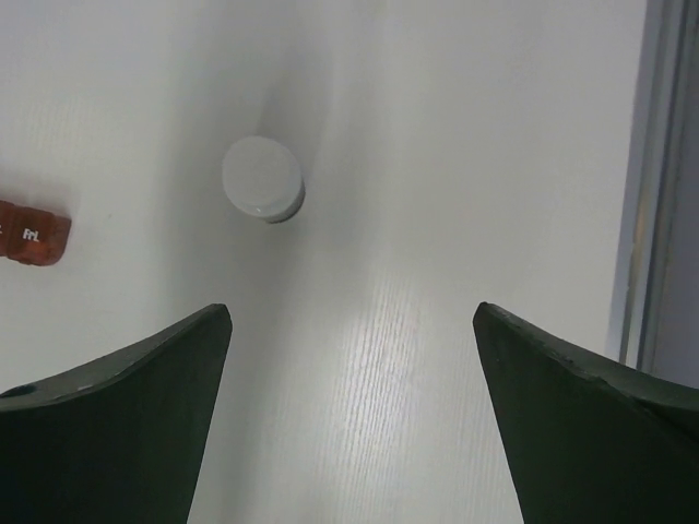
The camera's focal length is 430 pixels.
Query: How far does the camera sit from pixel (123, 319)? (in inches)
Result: I'd say 12.9 inches.
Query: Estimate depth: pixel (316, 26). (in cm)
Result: It's 33.4 centimeters away.
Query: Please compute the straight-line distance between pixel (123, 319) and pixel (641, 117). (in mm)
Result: It comes to 458 millimeters.
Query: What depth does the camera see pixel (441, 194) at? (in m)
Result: About 0.343 meters.
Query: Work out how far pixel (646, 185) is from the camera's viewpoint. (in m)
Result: Looks like 0.367 meters.
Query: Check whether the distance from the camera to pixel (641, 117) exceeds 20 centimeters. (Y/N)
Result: Y.
